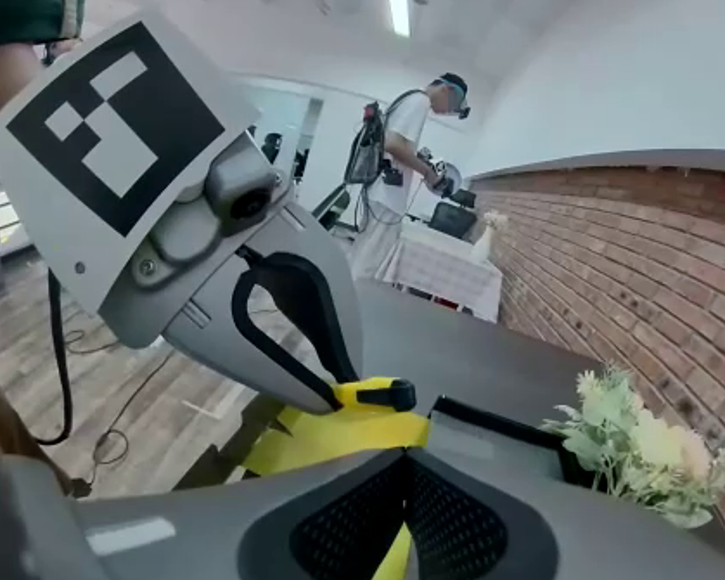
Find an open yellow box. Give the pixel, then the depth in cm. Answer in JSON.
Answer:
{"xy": [314, 442], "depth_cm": 23.0}

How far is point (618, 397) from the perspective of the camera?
0.172 m

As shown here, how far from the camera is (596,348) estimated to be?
65.0 centimetres

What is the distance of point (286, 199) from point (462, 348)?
0.435 metres

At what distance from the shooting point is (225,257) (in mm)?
119

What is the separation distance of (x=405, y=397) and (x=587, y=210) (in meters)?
1.346

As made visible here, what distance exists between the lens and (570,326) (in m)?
0.821

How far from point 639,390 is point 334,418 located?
0.798 m

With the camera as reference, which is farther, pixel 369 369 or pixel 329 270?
pixel 369 369

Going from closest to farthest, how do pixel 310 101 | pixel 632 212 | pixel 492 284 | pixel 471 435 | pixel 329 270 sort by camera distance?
1. pixel 329 270
2. pixel 471 435
3. pixel 632 212
4. pixel 492 284
5. pixel 310 101

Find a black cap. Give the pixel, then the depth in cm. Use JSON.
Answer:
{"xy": [386, 395], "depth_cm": 9.7}

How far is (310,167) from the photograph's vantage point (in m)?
3.919

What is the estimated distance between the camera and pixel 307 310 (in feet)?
0.535

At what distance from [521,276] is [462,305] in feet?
1.315

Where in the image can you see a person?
(412, 148)

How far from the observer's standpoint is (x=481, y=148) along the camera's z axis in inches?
116.32

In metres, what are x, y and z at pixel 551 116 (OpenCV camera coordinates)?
(1.115, -1.142, 1.246)

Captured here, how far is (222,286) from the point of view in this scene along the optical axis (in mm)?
117

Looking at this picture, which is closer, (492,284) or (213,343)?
(213,343)

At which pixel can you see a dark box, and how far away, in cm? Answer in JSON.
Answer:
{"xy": [504, 426], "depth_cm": 20.9}

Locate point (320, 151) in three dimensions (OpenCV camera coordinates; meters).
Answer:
(-0.670, -2.083, 3.840)
